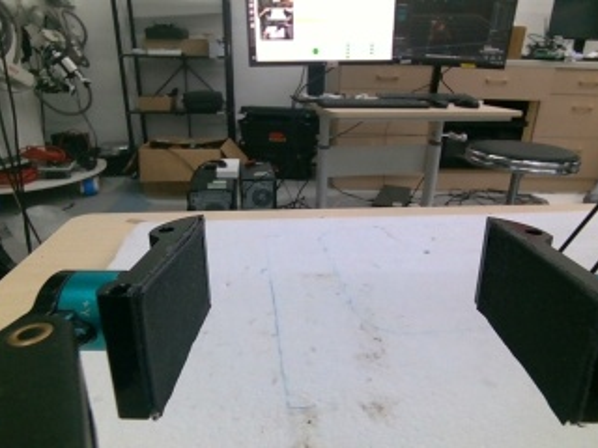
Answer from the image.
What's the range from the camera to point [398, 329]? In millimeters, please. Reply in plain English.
Point [398, 329] sits 266 mm from the camera.
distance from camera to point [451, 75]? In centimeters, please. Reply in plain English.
Along the camera's viewing axis, point [451, 75] is 245.6 cm out.
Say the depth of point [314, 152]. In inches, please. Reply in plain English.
Seen from the camera, point [314, 152] lies at a depth of 108.4 in.
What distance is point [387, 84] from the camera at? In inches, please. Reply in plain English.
The estimated depth of point [387, 84] from the camera is 99.6 in.
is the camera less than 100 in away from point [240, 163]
Yes
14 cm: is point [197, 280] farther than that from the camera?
No
